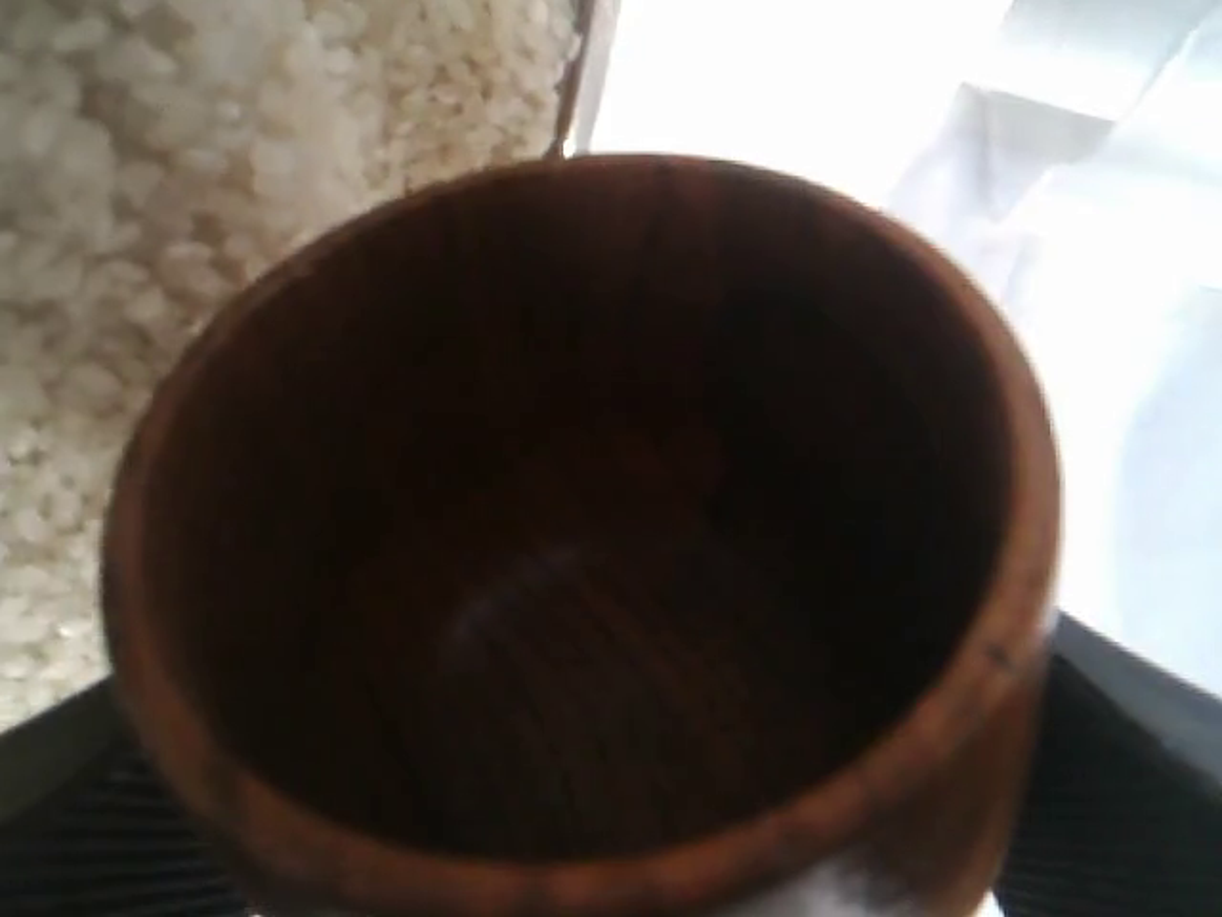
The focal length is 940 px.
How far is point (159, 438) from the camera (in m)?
0.087
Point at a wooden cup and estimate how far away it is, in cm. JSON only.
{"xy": [573, 533], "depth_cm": 13.1}
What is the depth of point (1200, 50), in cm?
53.5
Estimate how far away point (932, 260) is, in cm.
9.2
